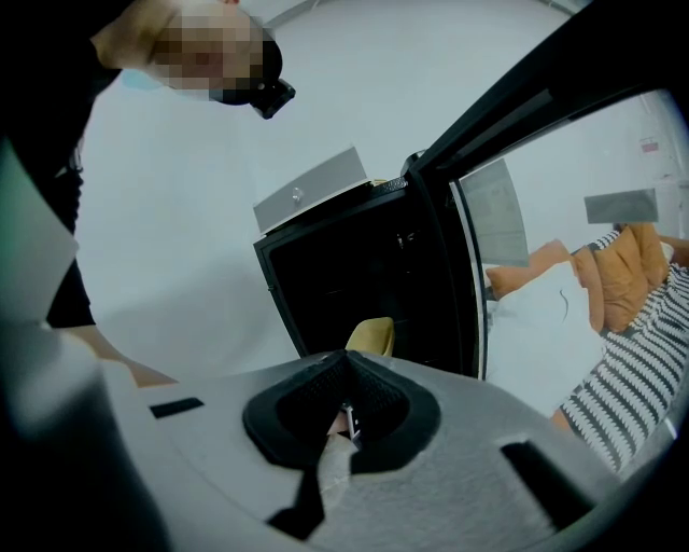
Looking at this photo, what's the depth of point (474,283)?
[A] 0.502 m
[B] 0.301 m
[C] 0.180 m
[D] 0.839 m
[C]
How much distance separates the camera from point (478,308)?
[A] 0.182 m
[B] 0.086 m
[A]
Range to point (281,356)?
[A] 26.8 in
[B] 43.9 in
[A]
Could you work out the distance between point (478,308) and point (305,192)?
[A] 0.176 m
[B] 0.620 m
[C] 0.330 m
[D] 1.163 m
[C]
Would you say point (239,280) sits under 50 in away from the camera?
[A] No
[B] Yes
[B]
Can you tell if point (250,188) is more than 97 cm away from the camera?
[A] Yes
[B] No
[B]
